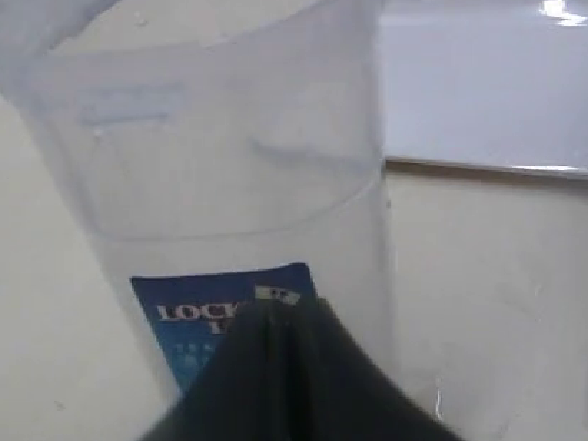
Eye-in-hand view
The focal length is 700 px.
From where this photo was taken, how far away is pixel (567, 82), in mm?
Somewhere near 386 mm.

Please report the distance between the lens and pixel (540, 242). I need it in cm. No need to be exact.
Close to 30 cm.

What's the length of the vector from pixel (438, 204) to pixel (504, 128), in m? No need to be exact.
My estimate is 0.07 m.

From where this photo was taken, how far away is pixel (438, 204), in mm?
Looks like 328 mm.

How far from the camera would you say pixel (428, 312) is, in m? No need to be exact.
It's about 0.28 m away.

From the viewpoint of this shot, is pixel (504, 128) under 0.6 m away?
Yep.

